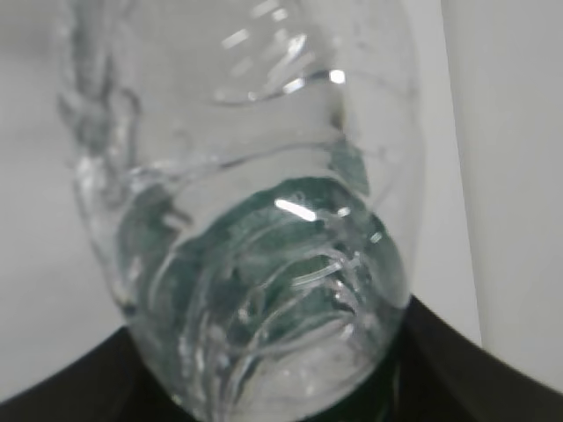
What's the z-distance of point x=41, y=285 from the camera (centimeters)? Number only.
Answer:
22.2
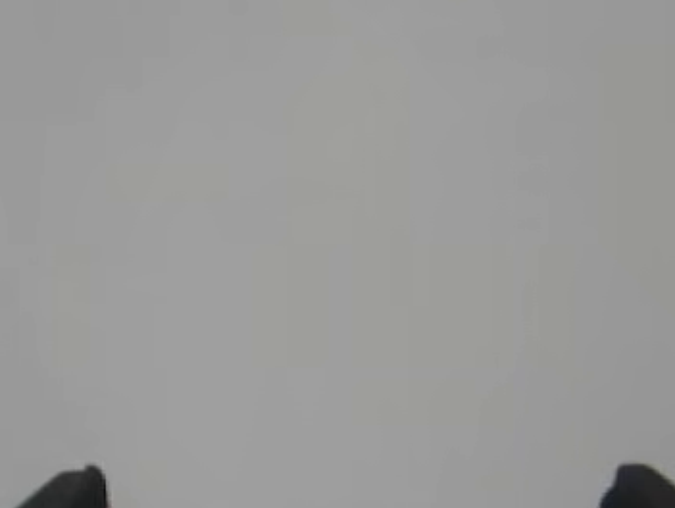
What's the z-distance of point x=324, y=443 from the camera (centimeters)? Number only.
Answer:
44.4
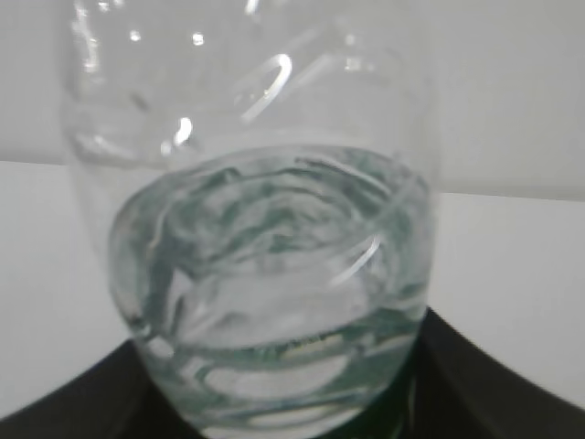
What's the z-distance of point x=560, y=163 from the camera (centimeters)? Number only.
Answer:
40.5
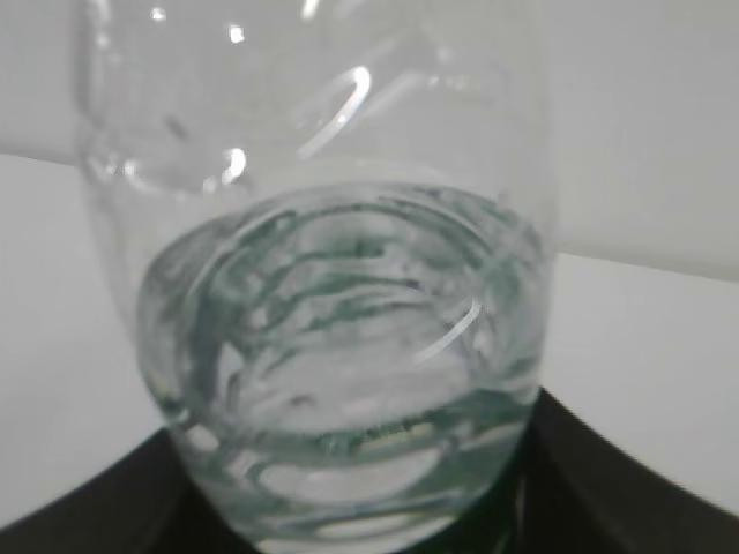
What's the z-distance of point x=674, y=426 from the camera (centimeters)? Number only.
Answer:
29.6
